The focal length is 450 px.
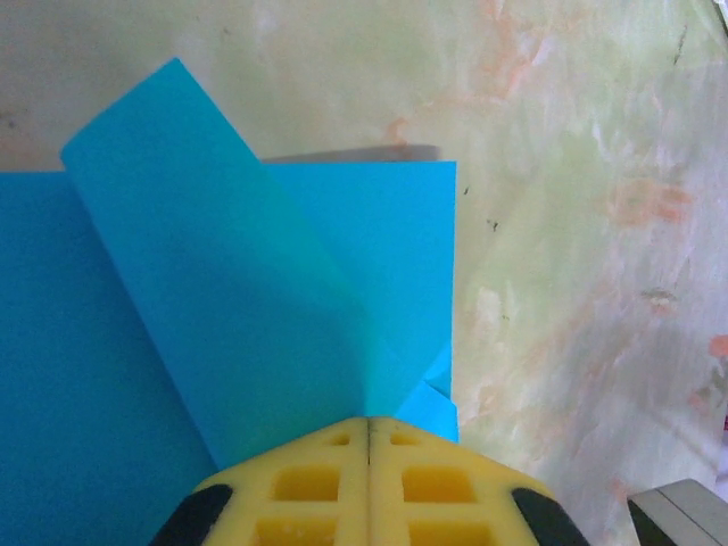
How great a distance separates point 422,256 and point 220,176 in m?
0.050

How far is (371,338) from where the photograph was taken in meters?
0.093

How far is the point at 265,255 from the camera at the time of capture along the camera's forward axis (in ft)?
0.245

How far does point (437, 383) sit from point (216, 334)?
60 mm

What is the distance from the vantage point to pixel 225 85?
0.221ft

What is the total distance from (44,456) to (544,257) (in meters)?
0.137

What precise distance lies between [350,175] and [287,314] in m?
0.028

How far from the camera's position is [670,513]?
138 millimetres

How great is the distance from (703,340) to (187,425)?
0.414 meters

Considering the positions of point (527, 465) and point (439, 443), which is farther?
point (527, 465)

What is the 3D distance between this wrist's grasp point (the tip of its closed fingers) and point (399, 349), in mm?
15

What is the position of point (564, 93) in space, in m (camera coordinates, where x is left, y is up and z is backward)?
(-0.064, 0.057, -0.142)

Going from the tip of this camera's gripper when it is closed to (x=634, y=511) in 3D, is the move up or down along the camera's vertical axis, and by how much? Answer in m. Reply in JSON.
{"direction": "down", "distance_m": 0.050}

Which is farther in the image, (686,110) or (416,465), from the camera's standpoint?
(686,110)

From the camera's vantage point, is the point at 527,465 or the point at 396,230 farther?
the point at 527,465

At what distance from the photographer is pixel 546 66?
0.132 metres

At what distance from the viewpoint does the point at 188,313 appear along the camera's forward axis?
0.222 feet

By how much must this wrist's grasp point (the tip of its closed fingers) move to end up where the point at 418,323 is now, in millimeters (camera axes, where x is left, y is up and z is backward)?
(-11, 18, -9)

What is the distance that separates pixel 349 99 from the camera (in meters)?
0.084

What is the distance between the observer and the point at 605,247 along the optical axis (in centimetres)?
18.2

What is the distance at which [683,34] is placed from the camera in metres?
0.219

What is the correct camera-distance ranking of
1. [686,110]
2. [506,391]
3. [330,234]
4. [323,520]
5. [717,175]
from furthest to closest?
[717,175] > [686,110] > [506,391] > [330,234] > [323,520]

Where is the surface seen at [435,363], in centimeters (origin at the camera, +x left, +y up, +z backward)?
(-1.7, -2.2, -11.0)

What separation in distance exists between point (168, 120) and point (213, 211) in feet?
0.046

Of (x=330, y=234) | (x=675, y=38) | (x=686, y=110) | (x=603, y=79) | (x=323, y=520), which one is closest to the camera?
(x=323, y=520)

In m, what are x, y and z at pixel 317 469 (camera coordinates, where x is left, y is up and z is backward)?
(0.007, -0.032, -0.072)

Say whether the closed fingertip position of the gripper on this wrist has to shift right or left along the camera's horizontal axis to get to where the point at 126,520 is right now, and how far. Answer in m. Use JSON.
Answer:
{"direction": "left", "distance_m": 0.036}
